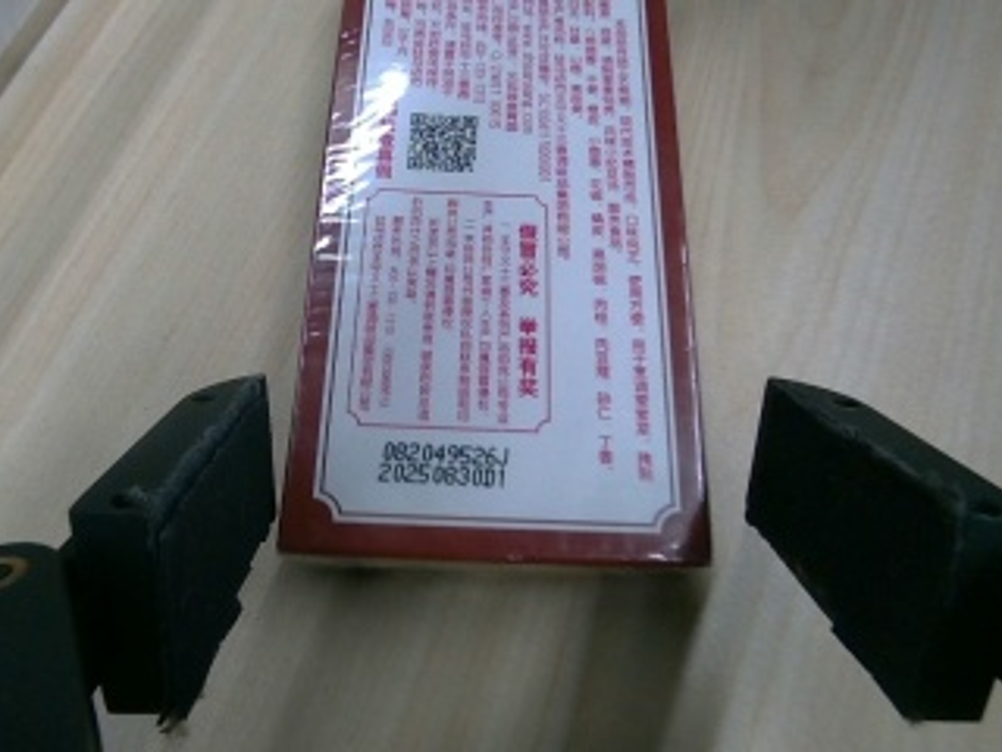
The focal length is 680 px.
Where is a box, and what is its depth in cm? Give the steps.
Pixel: (496, 446)
Endpoints: (308, 283), (687, 283)
Apparent span = 687 - 308 = 379 px
Actual span ≈ 5.7 cm
Depth = focal length × actual span / apparent span = 680 × 5.7 / 379 = 10.2 cm
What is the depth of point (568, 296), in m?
0.10
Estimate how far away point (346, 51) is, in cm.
11.7
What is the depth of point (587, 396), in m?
0.10
